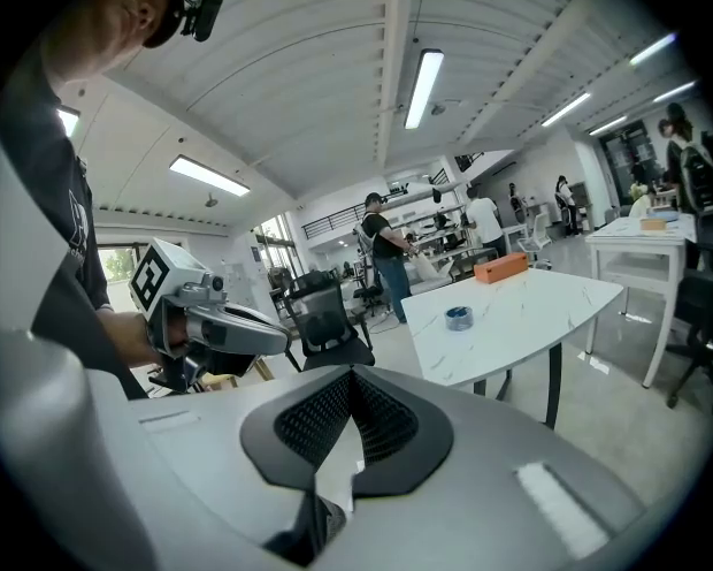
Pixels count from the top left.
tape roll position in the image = x=458, y=319
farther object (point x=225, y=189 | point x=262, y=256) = point x=262, y=256
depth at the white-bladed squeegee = white-bladed squeegee not found
